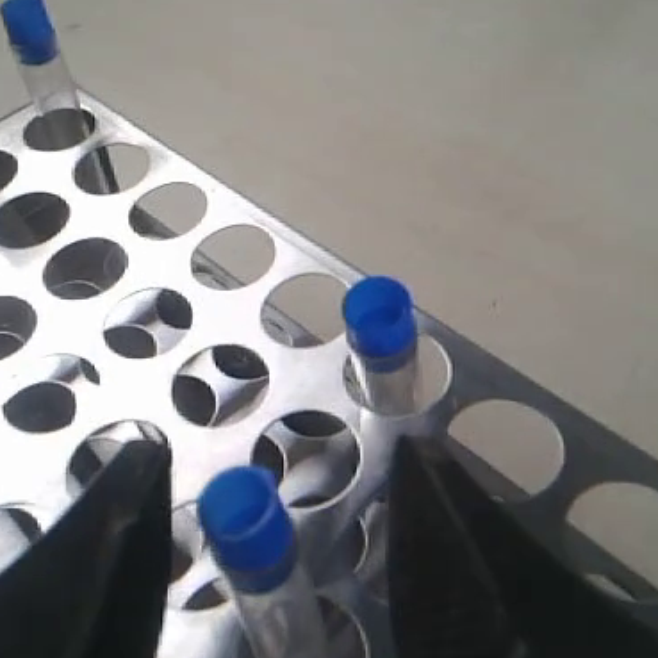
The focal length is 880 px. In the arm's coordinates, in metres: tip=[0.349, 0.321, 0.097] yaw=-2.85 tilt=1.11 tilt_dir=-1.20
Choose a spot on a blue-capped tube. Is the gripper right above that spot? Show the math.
Blue-capped tube: pixel (378, 311)
Spot straight below the gripper: (283, 503)
Offset right in the image: about 0.015 m
Offset up in the image: about 0.035 m
Image right, in the arm's axes = (cos(yaw), sin(yaw)) = (cos(-2.85), sin(-2.85)) = (-0.958, -0.287)
Image up, in the arm's axes = (-sin(yaw), cos(yaw)) = (0.287, -0.958)
Move = offset right * image right + offset up * image up = 0.015 * (-0.958, -0.287) + 0.035 * (0.287, -0.958) = (-0.004, -0.038) m
Target = tip + move = (0.349, 0.321) + (-0.004, -0.038) = (0.345, 0.283) m
Length of the move = sqrt((-0.004)^2 + (-0.038)^2) = 0.038 m
Lined up (within 0.02 m)? 0.038 >= 0.02, so no
